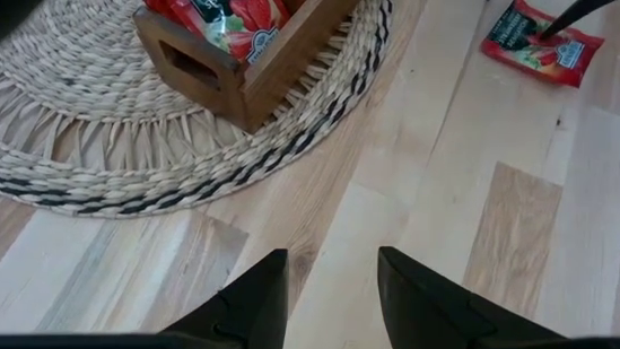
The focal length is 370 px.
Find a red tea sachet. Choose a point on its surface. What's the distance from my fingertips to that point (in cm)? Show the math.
Where the fingertips would meet: at (336, 266), depth: about 11.0 cm
Red tea sachet: at (555, 59), depth: about 27.1 cm
Ahead = object depth - fingertip depth = 27.1 - 11.0 = 16.1 cm
Right of the fingertips: about 17.9 cm
Down from the fingertips: about -12.6 cm
Total distance = sqrt(ahead^2 + right^2 + down^2) = sqrt(16.1^2 + 17.9^2 + (-12.6)^2) = 27.2 cm
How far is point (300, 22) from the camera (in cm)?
21.8
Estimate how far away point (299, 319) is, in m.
0.214
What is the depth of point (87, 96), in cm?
25.3
